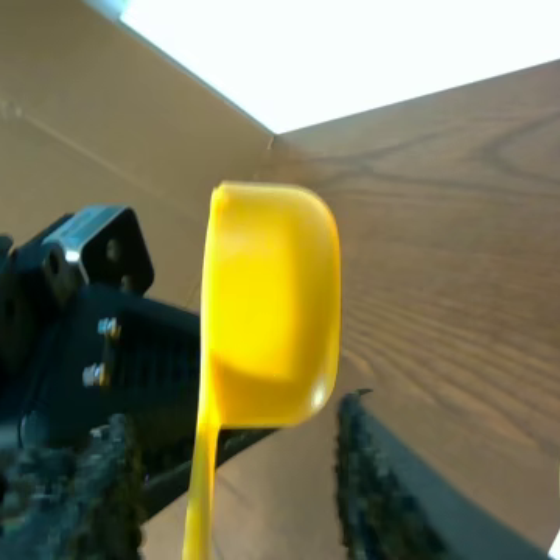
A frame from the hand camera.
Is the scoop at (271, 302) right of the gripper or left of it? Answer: right
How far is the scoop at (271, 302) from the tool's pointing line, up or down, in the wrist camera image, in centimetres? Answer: up by 2
